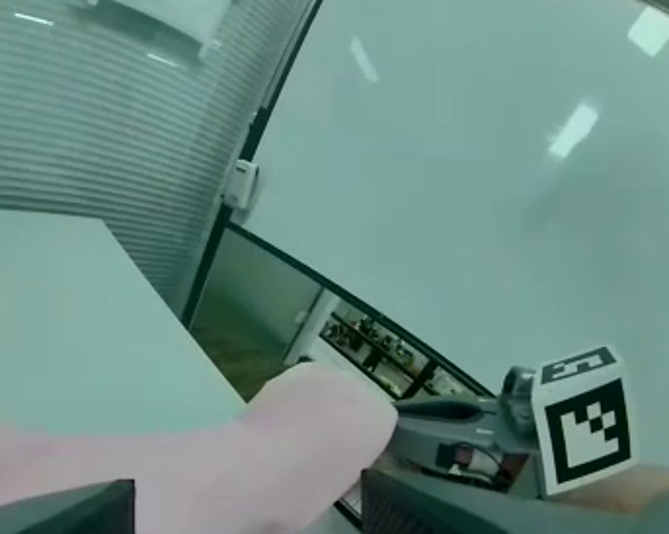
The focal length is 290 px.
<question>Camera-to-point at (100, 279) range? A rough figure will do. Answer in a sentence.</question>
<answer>Measured from the camera, the point at (100, 279) is 14 in away.</answer>
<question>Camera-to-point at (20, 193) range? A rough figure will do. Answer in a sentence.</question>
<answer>Measured from the camera, the point at (20, 193) is 17 in away.</answer>
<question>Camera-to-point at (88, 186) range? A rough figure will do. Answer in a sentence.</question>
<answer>Measured from the camera, the point at (88, 186) is 23 in away.</answer>
